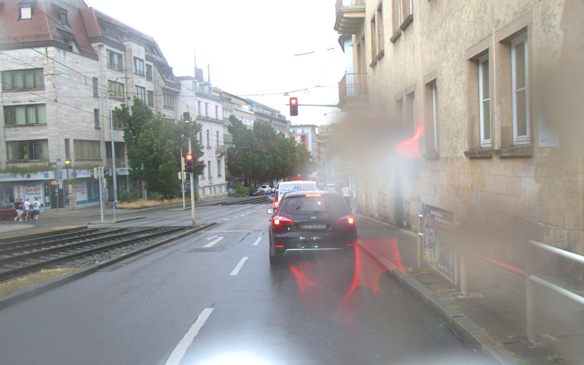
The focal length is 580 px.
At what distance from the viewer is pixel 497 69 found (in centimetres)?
1008

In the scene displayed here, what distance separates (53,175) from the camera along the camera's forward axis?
54.4 m

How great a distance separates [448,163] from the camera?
44.3 feet

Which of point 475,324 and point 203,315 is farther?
point 203,315

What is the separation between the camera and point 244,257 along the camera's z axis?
43.1 feet

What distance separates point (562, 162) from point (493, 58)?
3.05m

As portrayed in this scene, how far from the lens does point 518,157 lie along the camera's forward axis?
9272 millimetres

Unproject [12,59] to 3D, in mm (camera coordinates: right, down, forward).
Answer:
(-26044, -10858, 55260)

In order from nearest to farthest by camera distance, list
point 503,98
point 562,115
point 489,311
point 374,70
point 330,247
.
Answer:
1. point 489,311
2. point 562,115
3. point 503,98
4. point 330,247
5. point 374,70

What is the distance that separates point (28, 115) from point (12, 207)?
10011 millimetres

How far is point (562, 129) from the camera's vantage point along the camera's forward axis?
25.4 ft

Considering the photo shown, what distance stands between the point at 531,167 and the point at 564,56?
183cm

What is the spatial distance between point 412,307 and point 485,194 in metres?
4.41

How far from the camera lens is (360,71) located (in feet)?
98.3

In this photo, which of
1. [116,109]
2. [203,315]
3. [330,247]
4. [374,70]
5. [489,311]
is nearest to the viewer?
[489,311]

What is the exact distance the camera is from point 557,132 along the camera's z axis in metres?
7.82

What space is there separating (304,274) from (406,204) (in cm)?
876

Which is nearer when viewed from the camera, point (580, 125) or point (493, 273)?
point (580, 125)

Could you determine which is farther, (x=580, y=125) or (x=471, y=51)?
(x=471, y=51)

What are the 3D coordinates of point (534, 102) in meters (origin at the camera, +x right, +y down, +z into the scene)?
(3.95, -1.24, 9.37)

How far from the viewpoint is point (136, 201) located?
60.1 metres

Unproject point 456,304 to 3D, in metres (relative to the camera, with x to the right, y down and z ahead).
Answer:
(1.93, 1.37, 6.75)

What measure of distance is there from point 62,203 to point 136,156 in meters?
11.2
